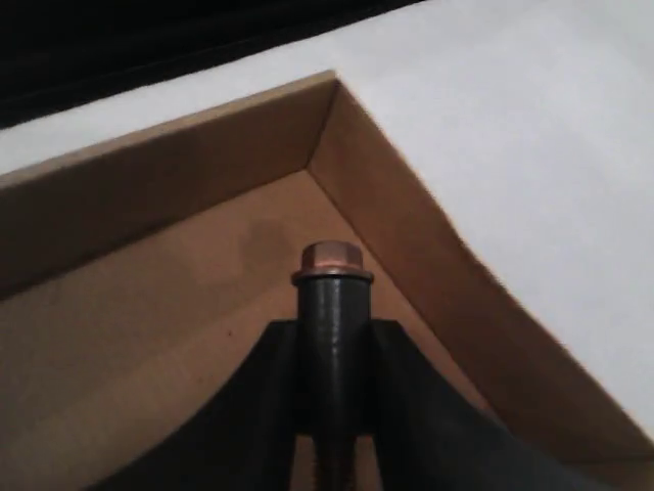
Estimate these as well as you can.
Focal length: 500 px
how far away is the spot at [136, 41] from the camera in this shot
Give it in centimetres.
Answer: 22.5 centimetres
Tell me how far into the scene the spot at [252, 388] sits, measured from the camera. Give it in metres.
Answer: 0.085 metres
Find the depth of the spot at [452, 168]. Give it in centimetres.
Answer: 24.5 centimetres
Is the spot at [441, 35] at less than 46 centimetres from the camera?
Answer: yes
